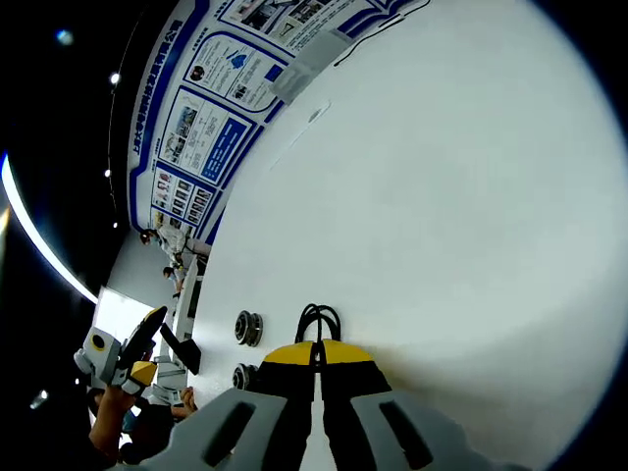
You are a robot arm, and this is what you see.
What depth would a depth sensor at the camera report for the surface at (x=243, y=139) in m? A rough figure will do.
About 2.1m.

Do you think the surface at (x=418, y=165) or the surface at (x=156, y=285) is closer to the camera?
The surface at (x=418, y=165).

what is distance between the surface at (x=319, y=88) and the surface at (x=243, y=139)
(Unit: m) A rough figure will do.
About 1.9m.

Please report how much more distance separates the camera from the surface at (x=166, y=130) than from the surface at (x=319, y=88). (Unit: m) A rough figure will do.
About 1.2m.

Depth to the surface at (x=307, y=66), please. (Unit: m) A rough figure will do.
About 0.7m.

